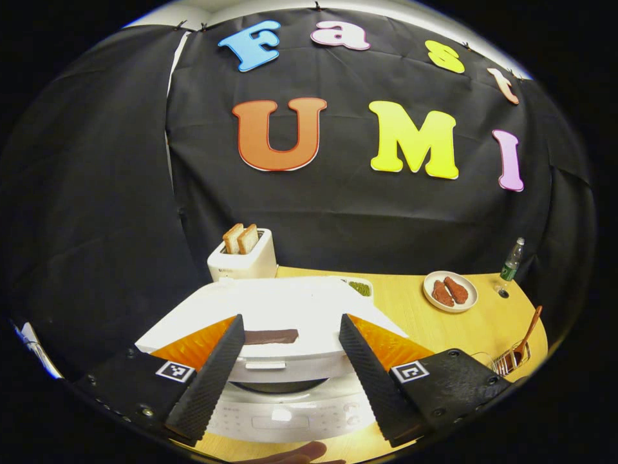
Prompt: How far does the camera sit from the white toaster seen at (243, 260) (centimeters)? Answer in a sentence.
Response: The white toaster seen at (243, 260) lies at roughly 41.5 centimetres from the camera.

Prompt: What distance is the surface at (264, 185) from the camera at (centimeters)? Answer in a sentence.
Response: The z-distance from the camera to the surface at (264, 185) is 63.3 centimetres.

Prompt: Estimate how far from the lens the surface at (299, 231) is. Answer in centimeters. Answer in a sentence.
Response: In this image, the depth of the surface at (299, 231) is roughly 68.6 centimetres.

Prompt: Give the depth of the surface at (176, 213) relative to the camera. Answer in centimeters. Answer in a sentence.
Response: The scene depth at the surface at (176, 213) is 63.5 centimetres.

